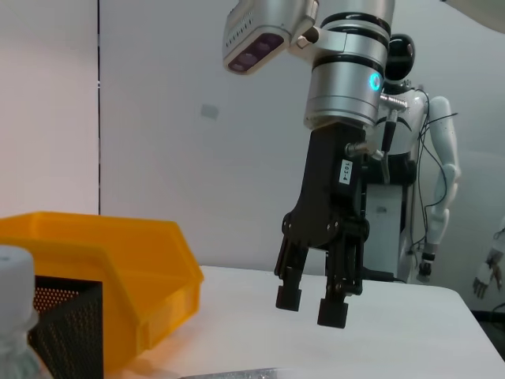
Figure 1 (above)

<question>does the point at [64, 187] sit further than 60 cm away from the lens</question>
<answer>Yep.</answer>
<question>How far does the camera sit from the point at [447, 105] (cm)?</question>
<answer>Somewhere near 217.2 cm.</answer>
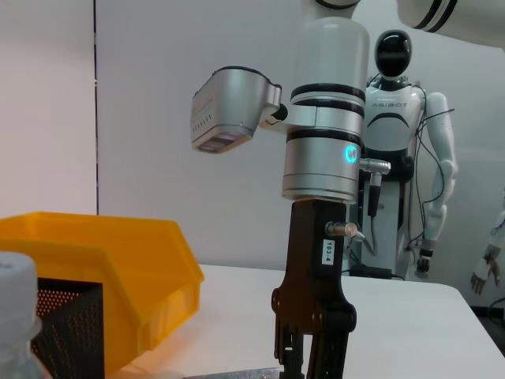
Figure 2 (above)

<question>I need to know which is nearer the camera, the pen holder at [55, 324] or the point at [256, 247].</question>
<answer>The pen holder at [55, 324] is nearer the lens.</answer>
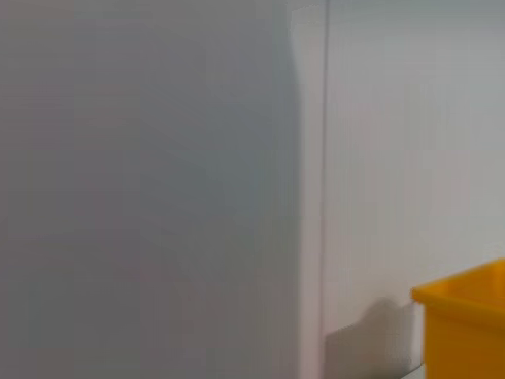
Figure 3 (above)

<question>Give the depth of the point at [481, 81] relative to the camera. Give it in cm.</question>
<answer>Approximately 66.6 cm.</answer>
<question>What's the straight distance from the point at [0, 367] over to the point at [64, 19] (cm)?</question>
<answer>Around 19.4 cm.</answer>
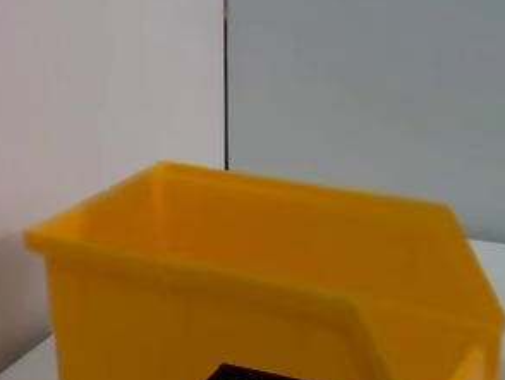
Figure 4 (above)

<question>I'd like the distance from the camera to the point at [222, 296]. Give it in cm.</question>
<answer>Roughly 48.5 cm from the viewpoint.</answer>
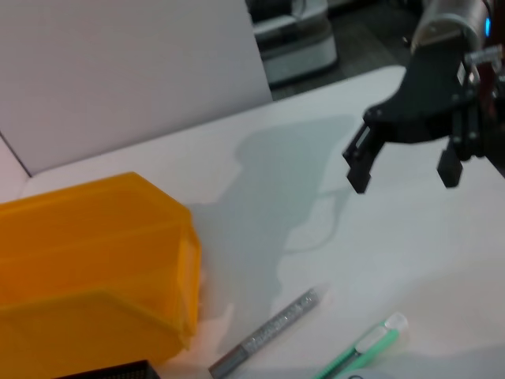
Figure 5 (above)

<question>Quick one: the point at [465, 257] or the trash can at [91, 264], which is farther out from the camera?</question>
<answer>The trash can at [91, 264] sits farther back.</answer>
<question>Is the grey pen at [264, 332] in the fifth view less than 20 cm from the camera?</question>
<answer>Nope.</answer>
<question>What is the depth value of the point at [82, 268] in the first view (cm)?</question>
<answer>I'd say 41.0 cm.</answer>
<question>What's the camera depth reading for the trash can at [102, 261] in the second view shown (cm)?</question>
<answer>About 39.8 cm from the camera.</answer>
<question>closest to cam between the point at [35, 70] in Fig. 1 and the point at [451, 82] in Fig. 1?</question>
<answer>It's the point at [35, 70] in Fig. 1.</answer>
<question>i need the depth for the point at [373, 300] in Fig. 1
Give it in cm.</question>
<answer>Roughly 64.6 cm.</answer>
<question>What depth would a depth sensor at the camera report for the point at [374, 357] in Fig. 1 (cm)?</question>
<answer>Roughly 47.4 cm.</answer>
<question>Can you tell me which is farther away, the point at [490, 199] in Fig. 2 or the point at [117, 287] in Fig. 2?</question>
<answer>The point at [490, 199] in Fig. 2 is farther.</answer>
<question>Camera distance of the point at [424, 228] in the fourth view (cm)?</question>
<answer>I'd say 56.5 cm.</answer>
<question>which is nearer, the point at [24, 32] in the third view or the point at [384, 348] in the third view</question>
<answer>The closer one is the point at [24, 32] in the third view.</answer>
